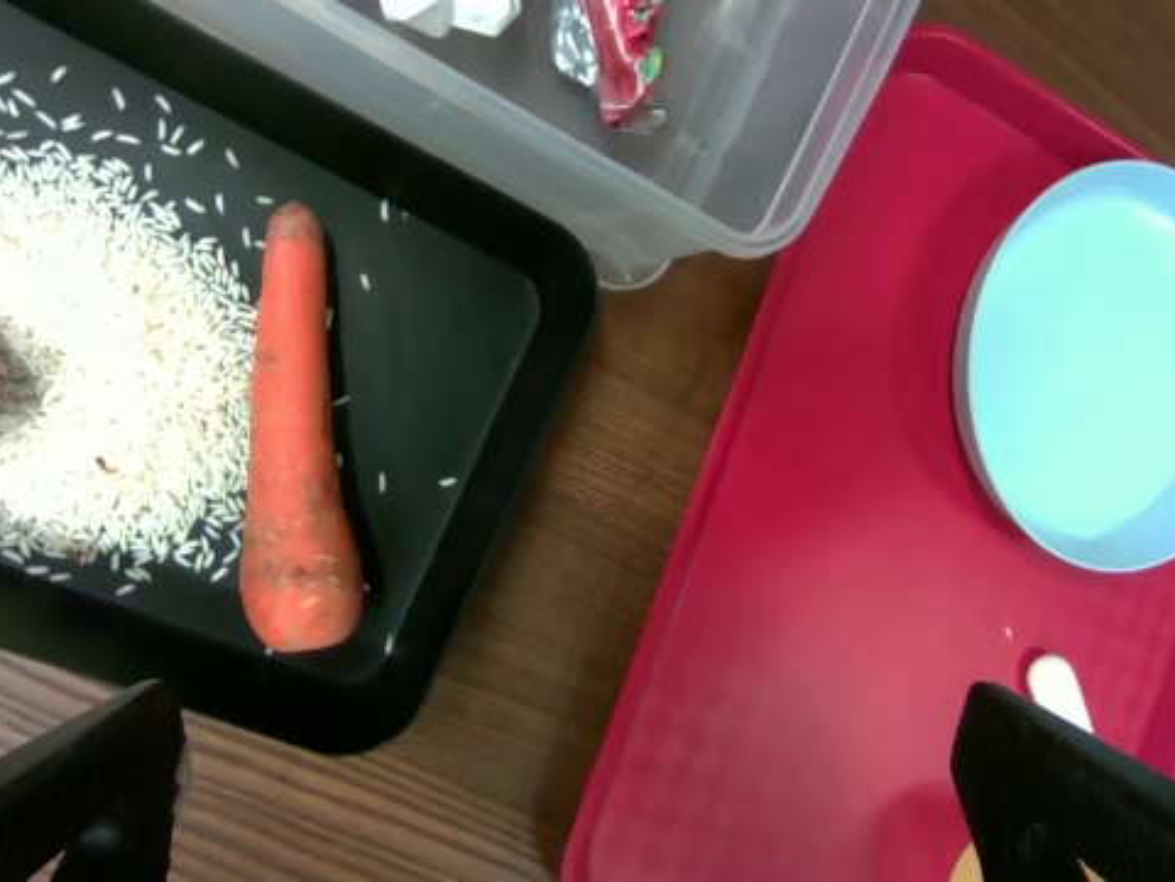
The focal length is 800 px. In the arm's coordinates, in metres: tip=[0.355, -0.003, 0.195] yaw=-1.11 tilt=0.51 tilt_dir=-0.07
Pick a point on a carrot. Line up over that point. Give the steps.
Carrot: pixel (299, 586)
Where the gripper would land: (421, 520)
Offset right in the image ~ -0.040 m
Offset up in the image ~ -0.016 m
Image right, in the arm's axes = (cos(yaw), sin(yaw)) = (cos(-1.11), sin(-1.11)) = (0.445, -0.896)
Image up, in the arm's axes = (-sin(yaw), cos(yaw)) = (0.896, 0.445)
Move = offset right * image right + offset up * image up = -0.040 * (0.445, -0.896) + (-0.016) * (0.896, 0.445) = (-0.032, 0.029) m
New position = tip + move = (0.355, -0.003) + (-0.032, 0.029) = (0.323, 0.026) m
Length of the move = sqrt((-0.032)**2 + 0.029**2) = 0.043 m
Lined up already (within 0.02 m)? 0.043 >= 0.02, so no
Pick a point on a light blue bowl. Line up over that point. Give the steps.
Light blue bowl: pixel (1117, 341)
Where the gripper would land: (421, 520)
Offset right in the image ~ 0.327 m
Offset up in the image ~ 0.078 m
Image right, in the arm's axes = (cos(yaw), sin(yaw)) = (cos(-1.11), sin(-1.11)) = (0.445, -0.896)
Image up, in the arm's axes = (-sin(yaw), cos(yaw)) = (0.896, 0.445)
Move = offset right * image right + offset up * image up = 0.327 * (0.445, -0.896) + 0.078 * (0.896, 0.445) = (0.215, -0.258) m
New position = tip + move = (0.355, -0.003) + (0.215, -0.258) = (0.570, -0.261) m
Length of the move = sqrt(0.215**2 + (-0.258)**2) = 0.336 m
Lined up already (within 0.02 m)? 0.336 >= 0.02, so no
